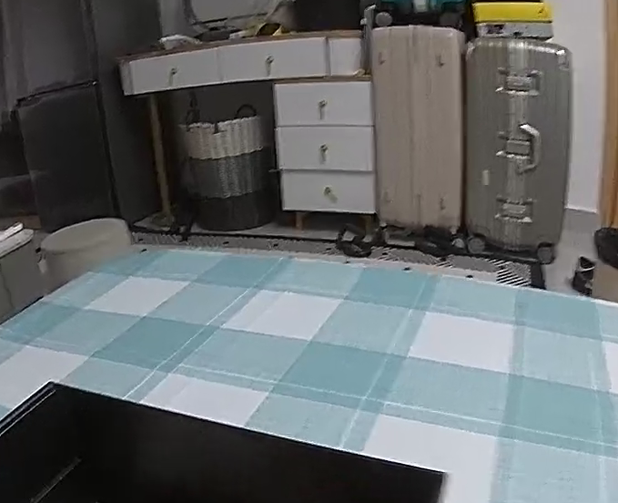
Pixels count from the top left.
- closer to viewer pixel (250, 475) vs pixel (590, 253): Pixel (250, 475)
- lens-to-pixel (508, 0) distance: 5.5 feet
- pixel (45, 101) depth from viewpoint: 7.3 feet
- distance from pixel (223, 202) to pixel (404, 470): 6.6 feet
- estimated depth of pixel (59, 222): 7.9 feet
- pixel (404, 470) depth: 0.6 feet
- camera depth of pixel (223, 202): 7.0 feet
